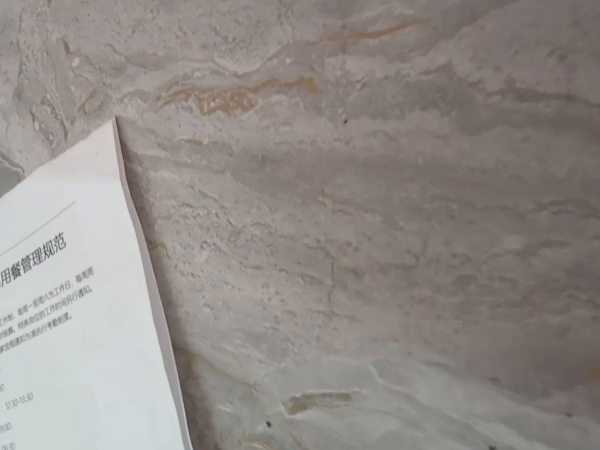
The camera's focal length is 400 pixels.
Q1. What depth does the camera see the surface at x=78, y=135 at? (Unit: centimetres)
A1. The surface at x=78, y=135 sits about 19.8 centimetres away.

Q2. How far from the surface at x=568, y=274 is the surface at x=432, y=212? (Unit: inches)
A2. Approximately 1.5 inches.

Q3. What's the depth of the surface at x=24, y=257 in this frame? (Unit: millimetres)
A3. Close to 189 millimetres.

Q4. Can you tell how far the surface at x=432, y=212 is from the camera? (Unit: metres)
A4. Depth: 0.155 metres.

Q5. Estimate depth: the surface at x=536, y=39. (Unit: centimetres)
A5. 16.1 centimetres or so.

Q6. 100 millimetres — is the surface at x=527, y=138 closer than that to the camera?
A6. No.

